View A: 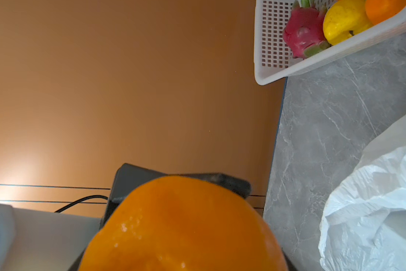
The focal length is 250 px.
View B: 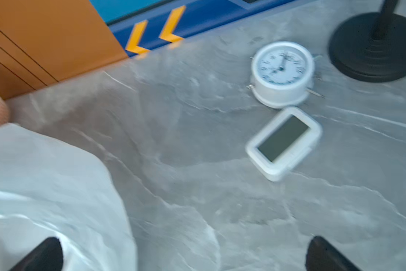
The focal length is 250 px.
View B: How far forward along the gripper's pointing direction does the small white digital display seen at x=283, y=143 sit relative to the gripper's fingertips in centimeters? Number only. 19.6
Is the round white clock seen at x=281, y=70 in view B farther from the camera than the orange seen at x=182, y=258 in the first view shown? yes
